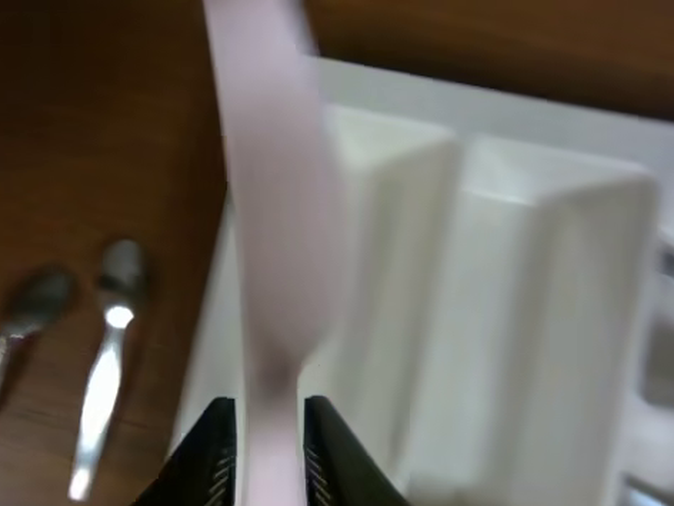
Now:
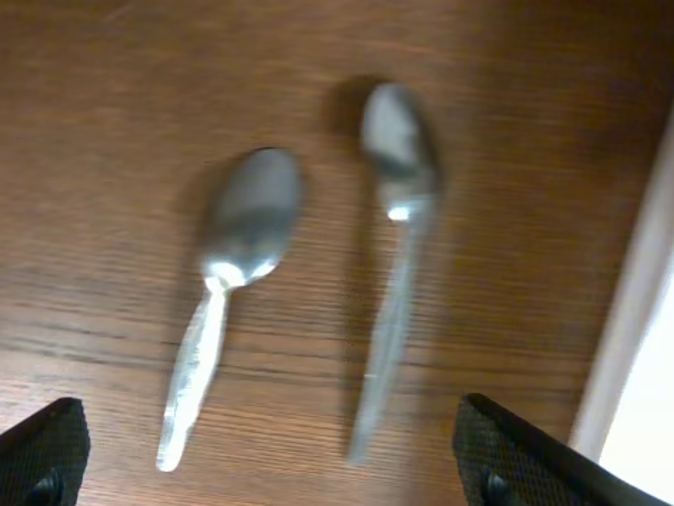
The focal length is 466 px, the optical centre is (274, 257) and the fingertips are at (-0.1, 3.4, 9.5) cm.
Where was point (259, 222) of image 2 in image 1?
[42, 306]
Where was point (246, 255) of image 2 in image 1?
[28, 323]
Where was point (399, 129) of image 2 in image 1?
[128, 267]
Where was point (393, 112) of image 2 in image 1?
[126, 257]
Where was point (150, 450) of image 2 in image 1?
out of view
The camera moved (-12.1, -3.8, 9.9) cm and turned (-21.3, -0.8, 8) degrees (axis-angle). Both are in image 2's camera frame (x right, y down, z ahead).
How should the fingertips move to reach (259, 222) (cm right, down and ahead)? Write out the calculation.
Match in image 1: (42, 306)
Lens distortion: small
Corrected for the turn = (42, 306) rotated by (21.3, 0.8, -8) degrees = (43, 163)
Parallax in x = 43 - 259 = -216 px
Pixels from centre = 43 - 274 = -231 px
Depth = (focal length * move right - pixels from centre * move ahead) / parallax = (466 * (-12.1) - (-231) * 9.9) / (-216) = (-5638.6 - (-2286.9)) / (-216) = -3351.7 / (-216) = 15.5 cm
Right of the camera = (x - centre x) * depth / focal length = (259 - 274) * 15.5 / 466 = -0.5 cm
Down from the camera = (y - centre y) * depth / focal length = (222 - 257) * 15.5 / 466 = -1.2 cm
Offset = (right, down, depth) - fingertips = (-0.5, -1.2, 15.5) - (-0.1, 3.4, 9.5) = (-0.4, -4.6, 6.0) cm
Between the fingers? no
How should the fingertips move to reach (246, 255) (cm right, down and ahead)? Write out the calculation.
Match in image 1: (28, 323)
Lens distortion: small
Corrected for the turn = (28, 323) rotated by (21.3, 0.8, -8) degrees = (35, 182)
Parallax in x = 35 - 246 = -211 px
Pixels from centre = 35 - 274 = -239 px
Depth = (focal length * move right - pixels from centre * move ahead) / parallax = (466 * (-12.1) - (-239) * 9.9) / (-211) = (-5638.6 - (-2366.1)) / (-211) = -3272.5 / (-211) = 15.5 cm
Right of the camera = (x - centre x) * depth / focal length = (246 - 274) * 15.5 / 466 = -0.9 cm
Down from the camera = (y - centre y) * depth / focal length = (255 - 257) * 15.5 / 466 = -0.1 cm
Offset = (right, down, depth) - fingertips = (-0.9, -0.1, 15.5) - (-0.1, 3.4, 9.5) = (-0.8, -3.5, 6.0) cm
Between the fingers? no
